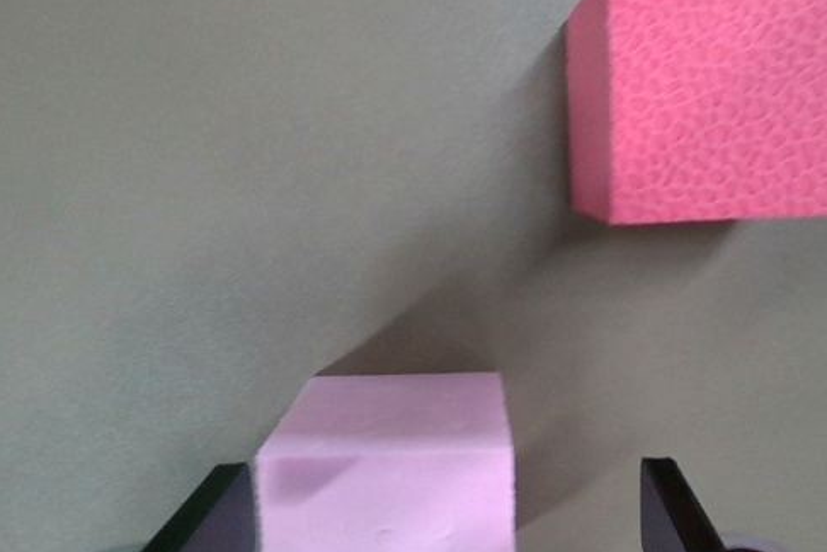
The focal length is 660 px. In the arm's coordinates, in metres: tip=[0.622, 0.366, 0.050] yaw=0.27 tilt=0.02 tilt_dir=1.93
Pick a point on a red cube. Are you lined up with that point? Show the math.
Red cube: pixel (727, 84)
Spot straight below the gripper: (447, 472)
Offset right in the picture ≈ 0.065 m
Offset up in the picture ≈ 0.093 m
Picture right, in the arm's axes = (cos(yaw), sin(yaw)) = (cos(0.27), sin(0.27)) = (0.964, 0.267)
Picture up, in the arm's axes = (-sin(yaw), cos(yaw)) = (-0.267, 0.964)
Move = offset right * picture right + offset up * picture up = 0.065 * (0.964, 0.267) + 0.093 * (-0.267, 0.964) = (0.038, 0.107) m
Goal = tip + move = (0.622, 0.366) + (0.038, 0.107) = (0.660, 0.473) m
Length of the move = sqrt(0.038^2 + 0.107^2) = 0.114 m
Lined up (within 0.02 m)? 0.114 >= 0.02, so no
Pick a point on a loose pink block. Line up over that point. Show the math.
Loose pink block: pixel (392, 511)
Spot straight below the gripper: (447, 472)
Offset right in the picture ≈ -0.014 m
Offset up in the picture ≈ -0.009 m
Picture right, in the arm's axes = (cos(yaw), sin(yaw)) = (cos(0.27), sin(0.27)) = (0.964, 0.267)
Picture up, in the arm's axes = (-sin(yaw), cos(yaw)) = (-0.267, 0.964)
Move = offset right * picture right + offset up * picture up = -0.014 * (0.964, 0.267) + (-0.009) * (-0.267, 0.964) = (-0.011, -0.012) m
Goal = tip + move = (0.622, 0.366) + (-0.011, -0.012) = (0.611, 0.354) m
Length of the move = sqrt((-0.011)^2 + (-0.012)^2) = 0.016 m
Lined up before the move (within 0.02 m)? 0.016 < 0.02, so yes
